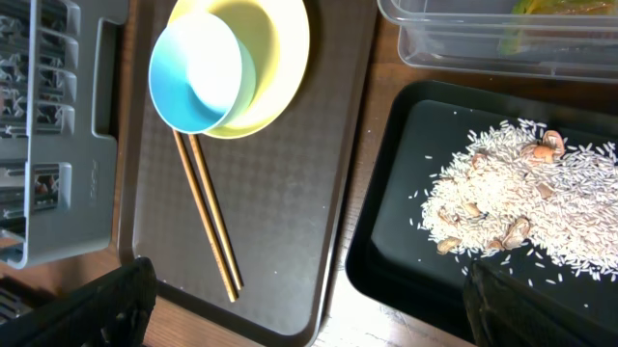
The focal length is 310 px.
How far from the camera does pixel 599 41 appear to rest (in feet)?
0.641

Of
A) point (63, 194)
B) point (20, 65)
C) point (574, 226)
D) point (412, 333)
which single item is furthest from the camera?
point (20, 65)

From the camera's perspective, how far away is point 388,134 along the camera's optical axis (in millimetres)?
265

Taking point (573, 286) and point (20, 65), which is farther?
point (20, 65)

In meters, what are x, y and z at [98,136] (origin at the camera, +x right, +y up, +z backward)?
(-0.274, 0.047, -0.409)

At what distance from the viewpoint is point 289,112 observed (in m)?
0.328

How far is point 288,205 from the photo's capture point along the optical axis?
33.5 cm

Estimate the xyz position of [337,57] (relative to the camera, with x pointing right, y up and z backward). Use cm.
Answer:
(3.0, 11.2, -30.4)

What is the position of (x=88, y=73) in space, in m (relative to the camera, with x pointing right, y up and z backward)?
(-0.270, 0.122, -0.385)

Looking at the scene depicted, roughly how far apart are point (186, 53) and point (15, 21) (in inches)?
12.29

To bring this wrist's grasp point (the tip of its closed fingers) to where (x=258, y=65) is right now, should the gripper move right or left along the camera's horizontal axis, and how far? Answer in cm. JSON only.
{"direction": "left", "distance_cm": 5.1}

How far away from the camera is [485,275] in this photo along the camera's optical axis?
0.278ft

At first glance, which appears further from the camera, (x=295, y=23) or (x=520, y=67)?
(x=295, y=23)

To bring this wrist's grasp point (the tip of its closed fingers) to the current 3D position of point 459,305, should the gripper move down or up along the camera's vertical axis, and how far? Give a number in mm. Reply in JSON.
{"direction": "down", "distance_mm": 83}

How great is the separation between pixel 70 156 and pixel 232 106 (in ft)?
0.797

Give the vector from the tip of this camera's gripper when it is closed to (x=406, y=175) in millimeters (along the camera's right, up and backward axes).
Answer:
(91, 31, -192)

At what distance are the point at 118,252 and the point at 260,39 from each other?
34.8 centimetres

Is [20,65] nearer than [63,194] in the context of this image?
No

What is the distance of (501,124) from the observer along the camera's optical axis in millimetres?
253

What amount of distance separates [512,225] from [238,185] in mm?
267

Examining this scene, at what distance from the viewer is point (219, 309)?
382mm

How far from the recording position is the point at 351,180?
31.0cm

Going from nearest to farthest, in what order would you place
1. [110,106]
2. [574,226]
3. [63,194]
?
[574,226] < [63,194] < [110,106]

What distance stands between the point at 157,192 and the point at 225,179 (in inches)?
4.34

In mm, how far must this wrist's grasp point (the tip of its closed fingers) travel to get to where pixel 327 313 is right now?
261

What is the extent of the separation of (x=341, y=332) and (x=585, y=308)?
20.7 cm

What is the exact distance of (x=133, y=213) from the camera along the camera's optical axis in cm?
42.8
